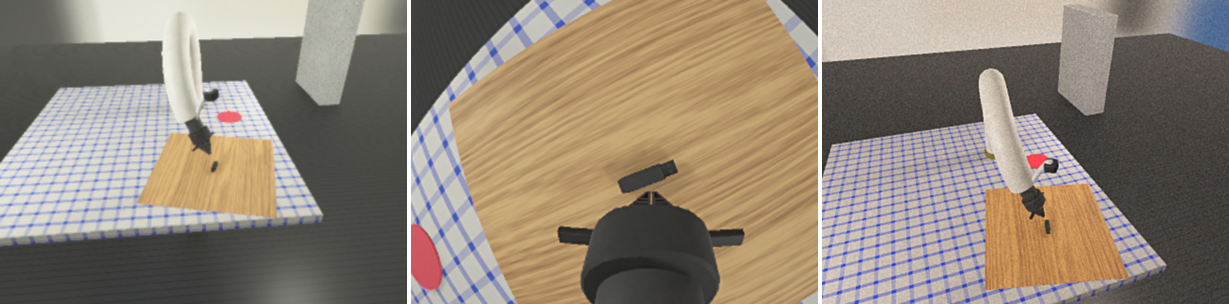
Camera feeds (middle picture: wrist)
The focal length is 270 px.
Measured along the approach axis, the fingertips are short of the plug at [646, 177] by 4.2cm.
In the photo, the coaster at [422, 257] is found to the left of the gripper.
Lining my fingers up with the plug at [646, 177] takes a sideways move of 0.4cm left.
